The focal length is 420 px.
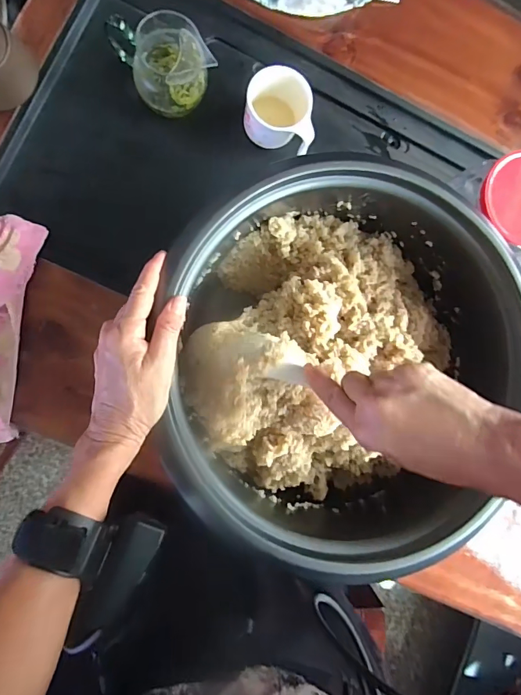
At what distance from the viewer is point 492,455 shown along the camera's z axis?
0.27 meters

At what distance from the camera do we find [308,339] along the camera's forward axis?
0.44 metres

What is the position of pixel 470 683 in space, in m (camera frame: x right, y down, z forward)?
(0.499, 0.793, 1.136)

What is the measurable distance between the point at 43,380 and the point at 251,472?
0.26 meters

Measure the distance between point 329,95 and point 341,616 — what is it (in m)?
0.58

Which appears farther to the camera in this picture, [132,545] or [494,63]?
[494,63]

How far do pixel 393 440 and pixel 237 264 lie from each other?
291mm

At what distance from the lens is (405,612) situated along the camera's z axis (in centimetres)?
124.9

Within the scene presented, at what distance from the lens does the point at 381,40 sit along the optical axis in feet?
1.69

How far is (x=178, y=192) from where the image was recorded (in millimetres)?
538

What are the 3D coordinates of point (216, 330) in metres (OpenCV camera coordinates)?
(-0.046, -0.020, 0.421)

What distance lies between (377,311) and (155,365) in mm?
255

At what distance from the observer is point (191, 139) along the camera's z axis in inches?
20.54

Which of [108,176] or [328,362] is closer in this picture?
[328,362]

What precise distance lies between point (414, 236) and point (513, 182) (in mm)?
127

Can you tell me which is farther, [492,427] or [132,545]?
[132,545]

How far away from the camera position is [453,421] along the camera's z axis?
0.28m

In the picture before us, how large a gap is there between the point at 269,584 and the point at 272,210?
353 millimetres

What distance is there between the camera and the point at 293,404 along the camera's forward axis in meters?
0.38

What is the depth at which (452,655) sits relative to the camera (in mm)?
1195

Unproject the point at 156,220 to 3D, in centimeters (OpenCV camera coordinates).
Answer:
(-14.1, -17.2, 53.9)

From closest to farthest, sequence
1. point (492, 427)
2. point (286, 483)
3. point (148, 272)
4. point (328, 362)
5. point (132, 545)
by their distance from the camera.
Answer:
point (492, 427) → point (132, 545) → point (148, 272) → point (328, 362) → point (286, 483)

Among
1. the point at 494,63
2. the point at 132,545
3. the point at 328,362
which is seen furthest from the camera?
the point at 494,63
